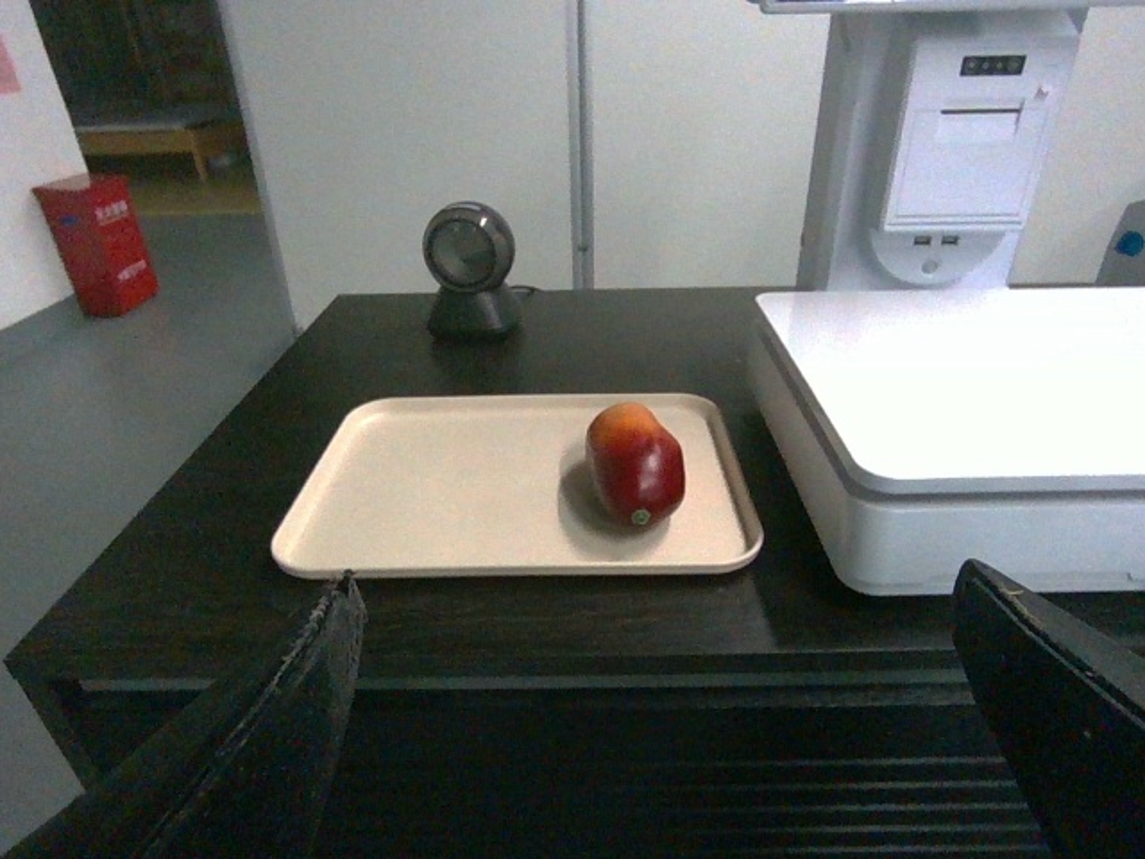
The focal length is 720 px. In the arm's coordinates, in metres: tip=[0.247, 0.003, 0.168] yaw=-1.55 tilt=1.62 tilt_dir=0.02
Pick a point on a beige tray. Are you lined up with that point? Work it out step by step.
Beige tray: at (448, 493)
Where the gripper would land if lowered vertically: below the picture
Error right in the picture: about -0.106 m
Error up in the picture: about 0.349 m
Picture right, in the arm's axes = (cos(yaw), sin(yaw)) = (cos(-1.55), sin(-1.55)) = (0.021, -1.000)
Picture up, in the arm's axes = (-sin(yaw), cos(yaw)) = (1.000, 0.021)
Move = error right * picture right + error up * picture up = -0.106 * (0.021, -1.000) + 0.349 * (1.000, 0.021) = (0.347, 0.113) m
New position = tip + move = (0.247, 0.003) + (0.347, 0.113) = (0.594, 0.116) m
Length of the move = sqrt(0.347^2 + 0.113^2) = 0.365 m
Lined up (within 0.02 m)? 0.365 >= 0.02, so no
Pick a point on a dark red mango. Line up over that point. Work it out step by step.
Dark red mango: at (634, 466)
Where the gripper would land if lowered vertically: below the picture
Error right in the picture: about 0.019 m
Error up in the picture: about 0.301 m
Picture right, in the arm's axes = (cos(yaw), sin(yaw)) = (cos(-1.55), sin(-1.55)) = (0.021, -1.000)
Picture up, in the arm's axes = (-sin(yaw), cos(yaw)) = (1.000, 0.021)
Move = error right * picture right + error up * picture up = 0.019 * (0.021, -1.000) + 0.301 * (1.000, 0.021) = (0.301, -0.013) m
New position = tip + move = (0.247, 0.003) + (0.301, -0.013) = (0.548, -0.010) m
Length of the move = sqrt(0.301^2 + (-0.013)^2) = 0.301 m
Lined up before moving (within 0.02 m)? 0.301 >= 0.02, so no
